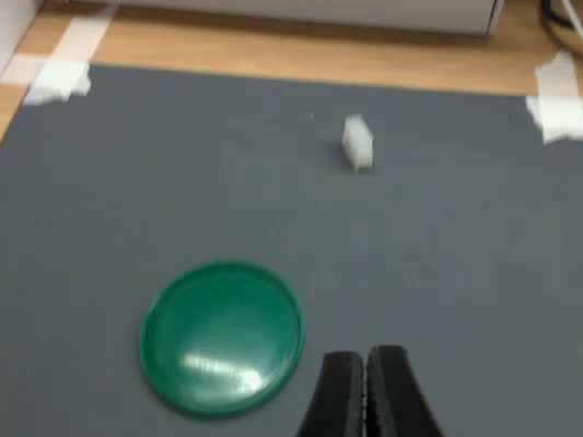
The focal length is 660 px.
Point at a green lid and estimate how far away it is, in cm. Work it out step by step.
Pixel: (222, 335)
Edges: (140, 340), (303, 340)
Size in pixels = 303 - 140 = 163 px
Physical size ≈ 8.5 cm
Depth = focal length * physical size / size in pixels = 660 * 8.5 / 163 = 34.4 cm
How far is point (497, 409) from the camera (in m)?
0.338
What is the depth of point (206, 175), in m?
0.433
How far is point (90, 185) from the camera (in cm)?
42.9
